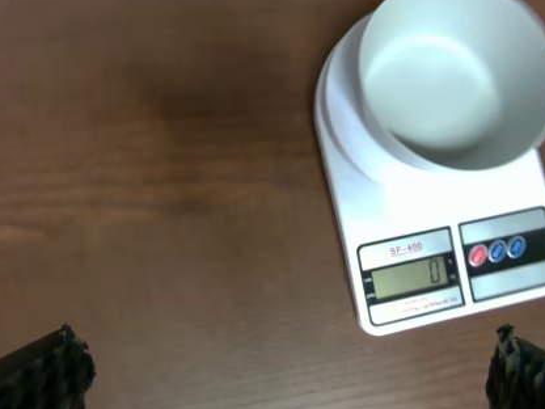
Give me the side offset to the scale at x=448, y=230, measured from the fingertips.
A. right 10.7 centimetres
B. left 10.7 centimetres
A.
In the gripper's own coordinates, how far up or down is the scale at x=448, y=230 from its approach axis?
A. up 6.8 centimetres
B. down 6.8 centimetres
B.
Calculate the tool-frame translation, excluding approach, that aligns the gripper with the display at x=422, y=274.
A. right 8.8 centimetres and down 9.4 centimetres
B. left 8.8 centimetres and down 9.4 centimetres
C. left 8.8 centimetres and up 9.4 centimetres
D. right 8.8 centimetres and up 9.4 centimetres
A.
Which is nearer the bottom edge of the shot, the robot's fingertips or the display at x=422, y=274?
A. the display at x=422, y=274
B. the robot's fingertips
B.
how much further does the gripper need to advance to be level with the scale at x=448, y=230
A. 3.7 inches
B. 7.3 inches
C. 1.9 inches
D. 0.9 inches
B.
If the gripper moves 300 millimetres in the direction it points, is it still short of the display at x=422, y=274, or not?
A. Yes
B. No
B.
